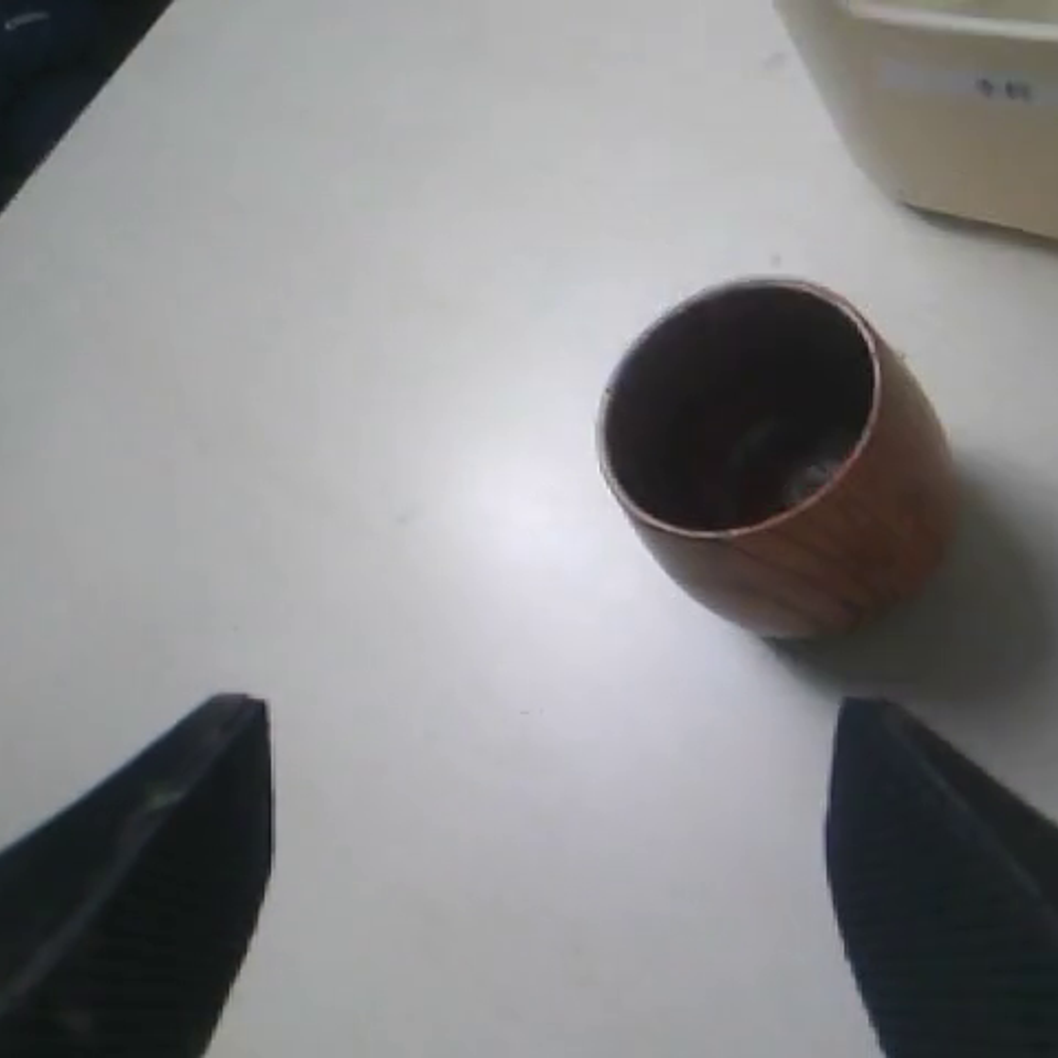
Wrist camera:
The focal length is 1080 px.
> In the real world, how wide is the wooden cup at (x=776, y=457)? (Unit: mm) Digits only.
68
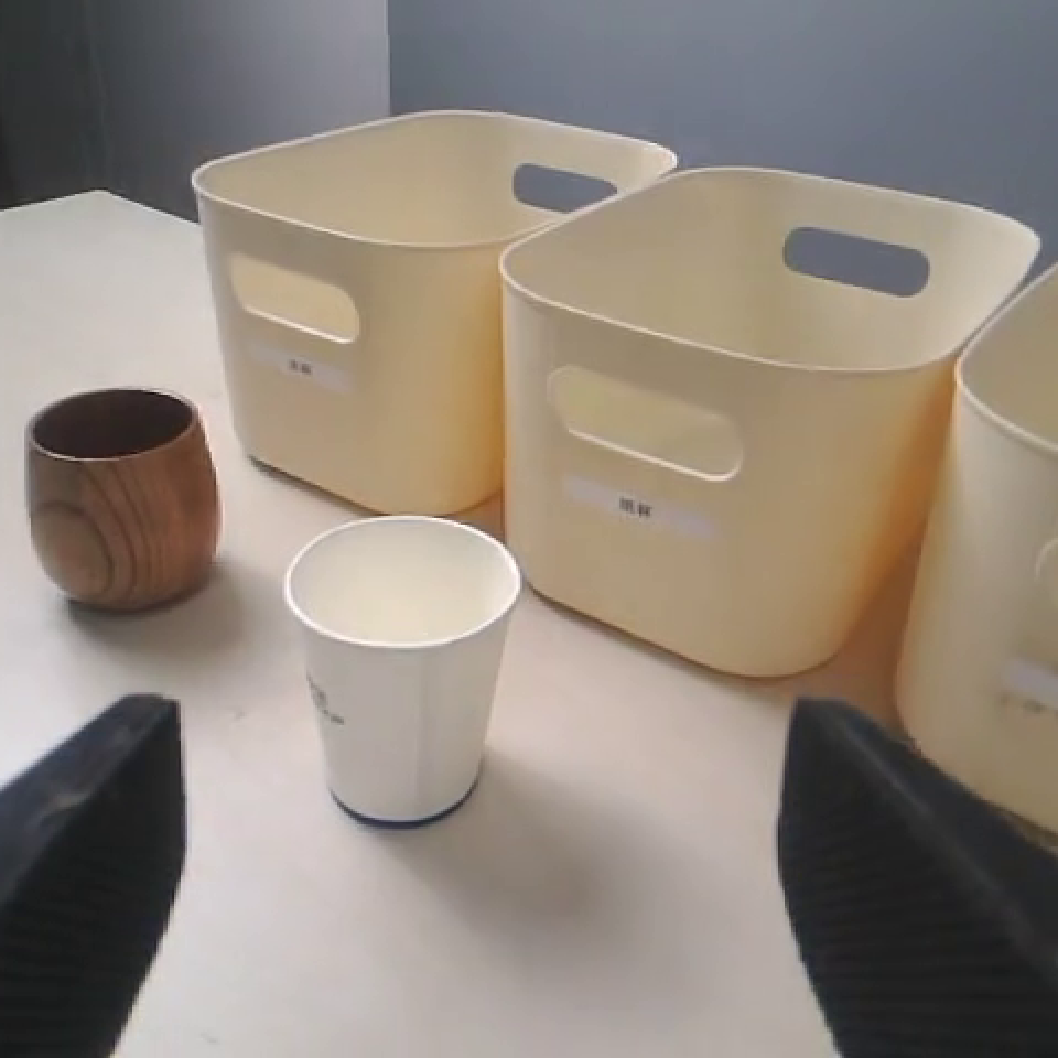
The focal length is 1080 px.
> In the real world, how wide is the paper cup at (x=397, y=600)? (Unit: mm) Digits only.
62
